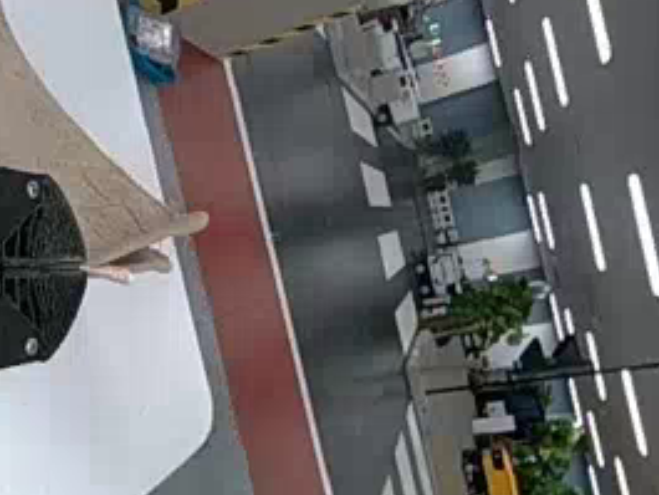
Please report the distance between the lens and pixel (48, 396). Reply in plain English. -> From the lens, pixel (48, 396) is about 31.7 centimeters away.
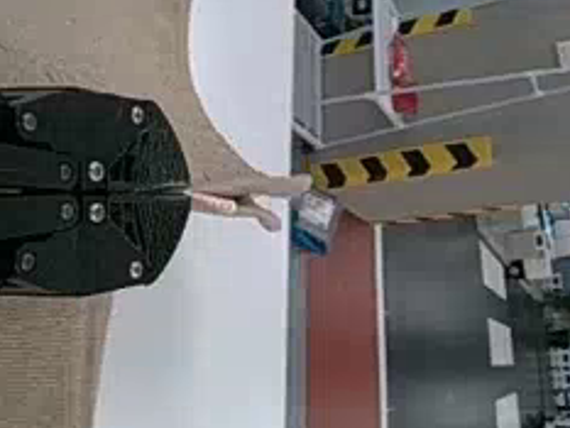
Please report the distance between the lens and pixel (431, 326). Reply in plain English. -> From the lens, pixel (431, 326) is about 396.3 centimeters away.
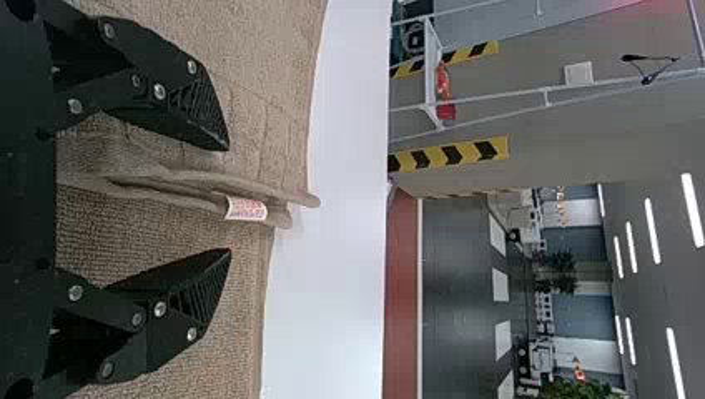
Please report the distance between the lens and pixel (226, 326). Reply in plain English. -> From the lens, pixel (226, 326) is about 20.9 centimeters away.
